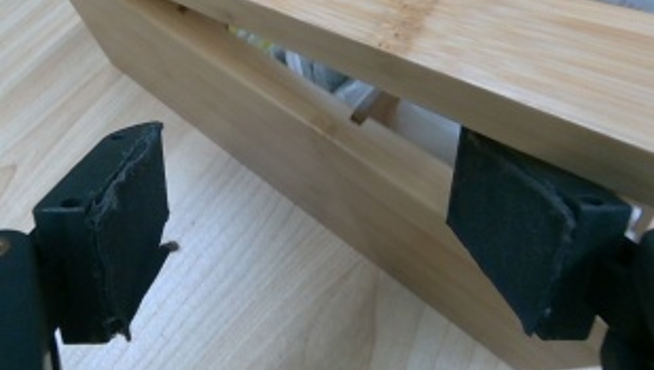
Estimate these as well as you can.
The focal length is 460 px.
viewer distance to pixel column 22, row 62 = 23.1 centimetres
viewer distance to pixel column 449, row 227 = 10.9 centimetres
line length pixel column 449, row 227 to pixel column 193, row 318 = 11.2 centimetres
